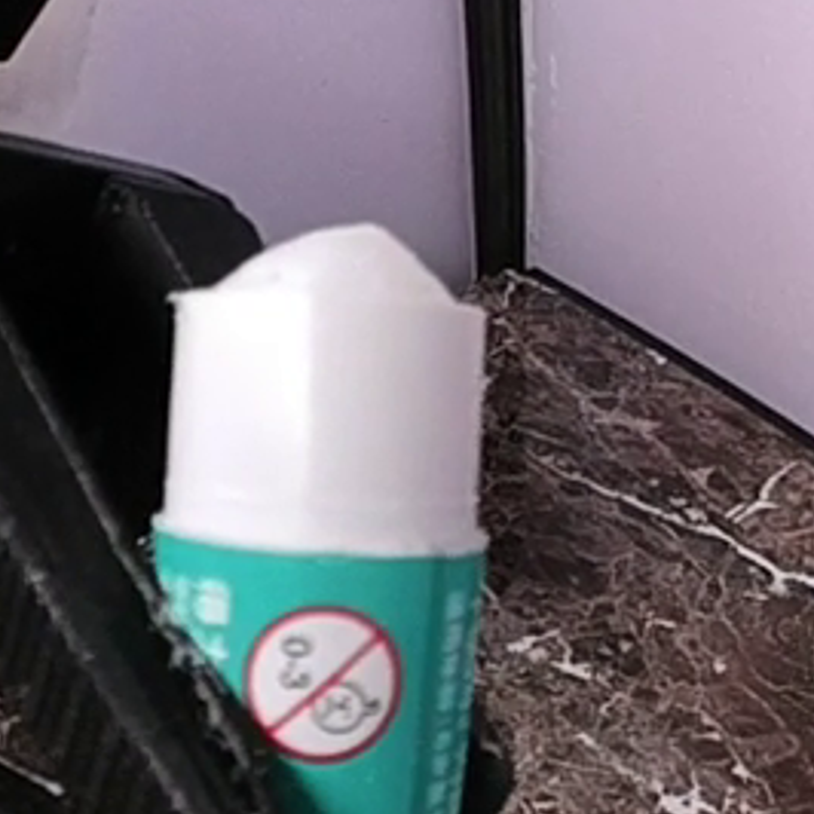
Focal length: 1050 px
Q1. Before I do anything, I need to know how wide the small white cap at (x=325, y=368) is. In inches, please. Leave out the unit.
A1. 0.8

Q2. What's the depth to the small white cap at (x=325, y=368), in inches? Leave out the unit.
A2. 2.6

